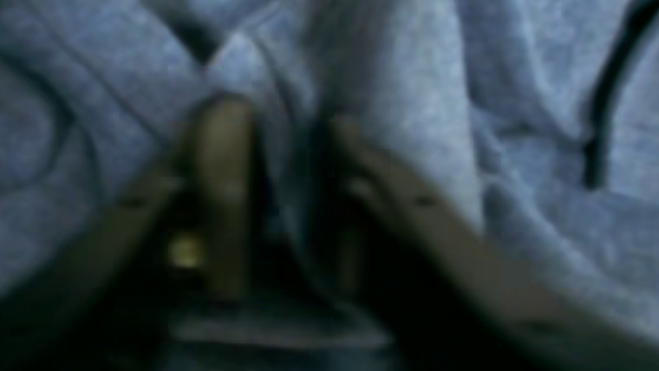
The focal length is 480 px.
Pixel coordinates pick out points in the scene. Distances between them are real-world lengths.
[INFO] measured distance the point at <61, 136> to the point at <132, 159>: 1.8 cm
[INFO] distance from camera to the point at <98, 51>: 10.1 cm
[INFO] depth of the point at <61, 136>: 10.4 cm
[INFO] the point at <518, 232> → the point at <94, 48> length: 11.0 cm
